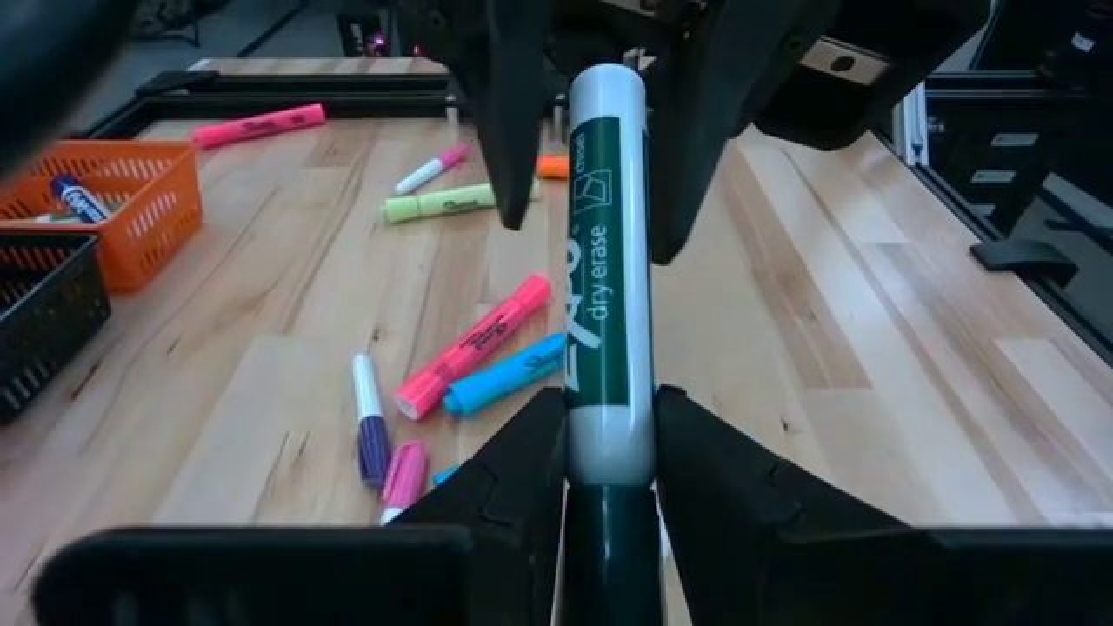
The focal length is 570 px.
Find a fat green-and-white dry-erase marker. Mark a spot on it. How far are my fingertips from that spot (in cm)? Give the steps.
Where the fingertips would meet: at (612, 416), depth ≈ 11.0 cm
Fat green-and-white dry-erase marker: at (607, 280), depth ≈ 10.6 cm
Forward = object depth - fingertip depth = 10.6 - 11.0 = -0.4 cm
Right of the fingertips ≈ -0.1 cm
Down from the fingertips ≈ -2.6 cm
Total distance = √(forward² + right² + down²) = √((-0.4)² + (-0.1)² + (-2.6)²) = 2.6 cm
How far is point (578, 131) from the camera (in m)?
0.124
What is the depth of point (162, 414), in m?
0.291
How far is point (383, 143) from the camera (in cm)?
53.1
